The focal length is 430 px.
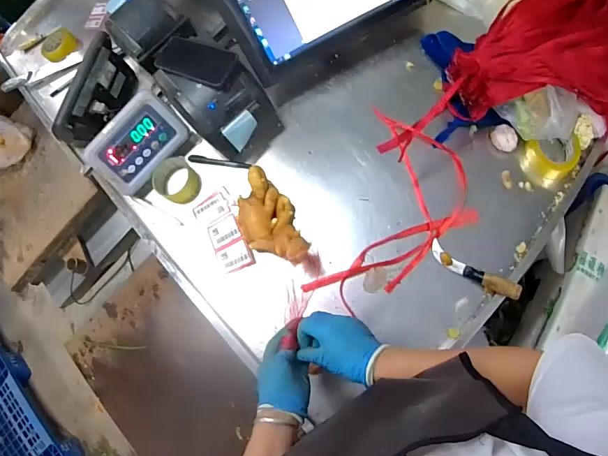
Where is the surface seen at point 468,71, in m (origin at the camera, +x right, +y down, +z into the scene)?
(0.290, -0.253, 0.656)

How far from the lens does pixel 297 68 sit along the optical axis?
88.0cm

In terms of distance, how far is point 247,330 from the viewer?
0.755 meters

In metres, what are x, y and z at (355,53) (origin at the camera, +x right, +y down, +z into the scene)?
(0.121, -0.366, 0.862)

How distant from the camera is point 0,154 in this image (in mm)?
1135

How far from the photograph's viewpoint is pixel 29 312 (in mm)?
1745

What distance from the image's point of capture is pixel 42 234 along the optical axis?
3.690 feet

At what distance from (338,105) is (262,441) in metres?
0.633

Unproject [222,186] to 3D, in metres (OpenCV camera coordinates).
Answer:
(-0.163, -0.083, 0.844)

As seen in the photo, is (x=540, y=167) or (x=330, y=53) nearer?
(x=540, y=167)

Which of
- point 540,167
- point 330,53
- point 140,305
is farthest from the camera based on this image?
point 140,305

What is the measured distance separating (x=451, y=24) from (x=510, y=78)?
0.994ft

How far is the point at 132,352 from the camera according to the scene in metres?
1.015

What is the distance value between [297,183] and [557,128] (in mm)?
522

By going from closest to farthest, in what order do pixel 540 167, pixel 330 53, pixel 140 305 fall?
pixel 540 167, pixel 330 53, pixel 140 305

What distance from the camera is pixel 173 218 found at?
84.4 centimetres

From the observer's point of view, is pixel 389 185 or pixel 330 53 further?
pixel 330 53

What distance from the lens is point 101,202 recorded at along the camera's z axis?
1200mm

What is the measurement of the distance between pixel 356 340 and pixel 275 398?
4.93 inches

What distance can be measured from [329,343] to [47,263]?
3.468 feet

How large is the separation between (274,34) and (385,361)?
588 millimetres

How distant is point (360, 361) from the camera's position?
519 millimetres
